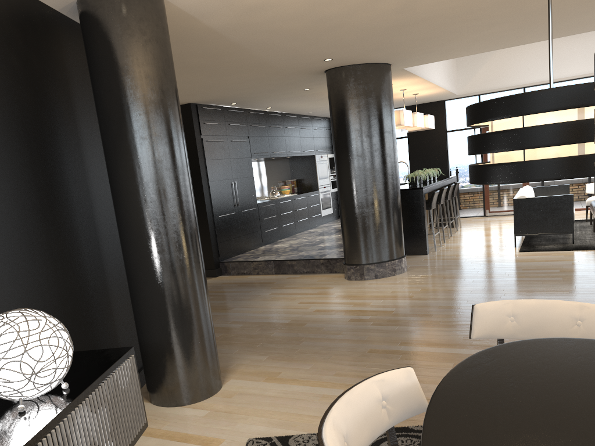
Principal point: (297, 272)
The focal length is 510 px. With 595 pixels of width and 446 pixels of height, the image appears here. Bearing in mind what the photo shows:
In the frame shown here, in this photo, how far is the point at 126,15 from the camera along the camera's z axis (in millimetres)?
3145

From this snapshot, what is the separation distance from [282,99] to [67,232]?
20.0 feet

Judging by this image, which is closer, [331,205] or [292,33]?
[292,33]

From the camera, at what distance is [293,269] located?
25.8ft

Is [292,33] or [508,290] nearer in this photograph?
[292,33]

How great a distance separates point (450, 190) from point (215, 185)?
4334mm

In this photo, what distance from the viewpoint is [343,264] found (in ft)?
24.5

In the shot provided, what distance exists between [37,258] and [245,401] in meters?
1.63

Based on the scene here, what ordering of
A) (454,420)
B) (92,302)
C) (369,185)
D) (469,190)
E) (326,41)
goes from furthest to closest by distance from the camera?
(469,190)
(369,185)
(326,41)
(92,302)
(454,420)

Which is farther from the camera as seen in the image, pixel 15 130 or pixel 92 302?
pixel 92 302

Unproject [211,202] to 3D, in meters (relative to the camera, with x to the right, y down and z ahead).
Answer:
(-1.39, -1.11, 8.25)

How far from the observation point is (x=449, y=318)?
4870 mm

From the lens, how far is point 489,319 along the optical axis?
2461 millimetres

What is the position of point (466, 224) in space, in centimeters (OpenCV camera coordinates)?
(364, -102, 1101)

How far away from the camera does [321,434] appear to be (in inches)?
56.9

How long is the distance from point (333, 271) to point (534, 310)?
518 cm

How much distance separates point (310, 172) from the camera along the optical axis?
39.4ft

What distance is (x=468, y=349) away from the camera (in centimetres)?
406

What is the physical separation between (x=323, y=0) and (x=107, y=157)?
1954 millimetres

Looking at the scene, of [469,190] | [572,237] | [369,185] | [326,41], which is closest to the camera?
[326,41]

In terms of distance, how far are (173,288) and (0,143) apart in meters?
1.34

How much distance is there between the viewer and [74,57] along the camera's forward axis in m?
3.53

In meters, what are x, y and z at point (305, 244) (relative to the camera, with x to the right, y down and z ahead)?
(0.14, -0.51, 9.31)
